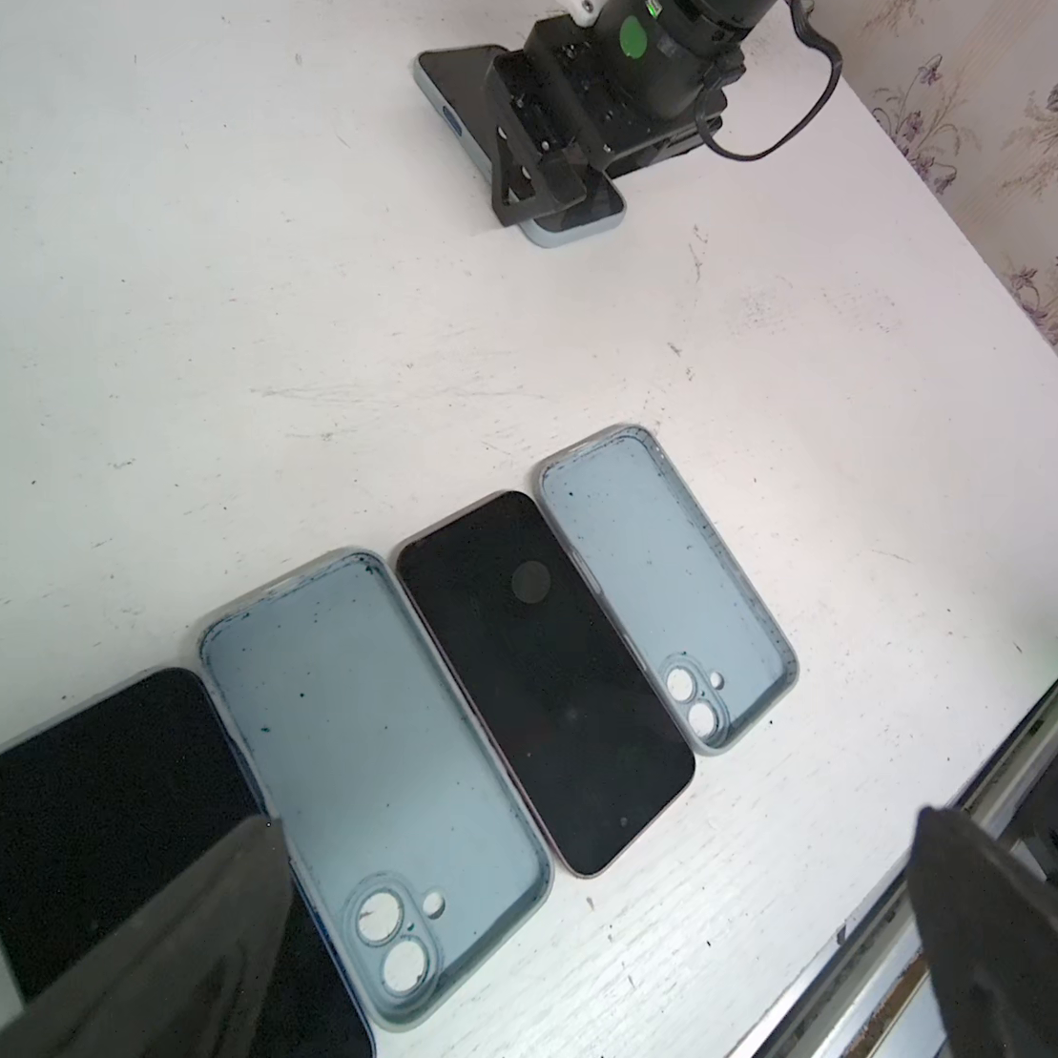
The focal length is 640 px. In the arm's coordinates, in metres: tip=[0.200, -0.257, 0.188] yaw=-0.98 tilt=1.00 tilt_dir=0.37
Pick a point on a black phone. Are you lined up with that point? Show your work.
Black phone: at (98, 812)
Going straight down, the gripper lands at: (443, 859)
Offset right in the image ≈ -0.111 m
Offset up in the image ≈ 0.013 m
Image right, in the arm's axes = (cos(yaw), sin(yaw)) = (cos(-0.98), sin(-0.98)) = (0.557, -0.830)
Image up, in the arm's axes = (-sin(yaw), cos(yaw)) = (0.830, 0.557)
Move = offset right × image right + offset up × image up = -0.111 × (0.557, -0.830) + 0.013 × (0.830, 0.557) = (-0.051, 0.099) m
New position = tip + move = (0.200, -0.257) + (-0.051, 0.099) = (0.149, -0.158) m
Length of the move = √((-0.051)² + 0.099²) = 0.111 m
Lined up (within 0.02 m)? 0.111 ≥ 0.02, so no
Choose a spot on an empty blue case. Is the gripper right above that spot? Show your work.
Empty blue case: at (345, 731)
Going straight down, the gripper lands at: (443, 859)
Offset right in the image ≈ -0.040 m
Offset up in the image ≈ 0.040 m
Image right, in the arm's axes = (cos(yaw), sin(yaw)) = (cos(-0.98), sin(-0.98)) = (0.557, -0.830)
Image up, in the arm's axes = (-sin(yaw), cos(yaw)) = (0.830, 0.557)
Move = offset right × image right + offset up × image up = -0.040 × (0.557, -0.830) + 0.040 × (0.830, 0.557) = (0.011, 0.055) m
New position = tip + move = (0.200, -0.257) + (0.011, 0.055) = (0.211, -0.202) m
Length of the move = √(0.011² + 0.055²) = 0.056 m
Lined up (within 0.02 m)? 0.056 ≥ 0.02, so no
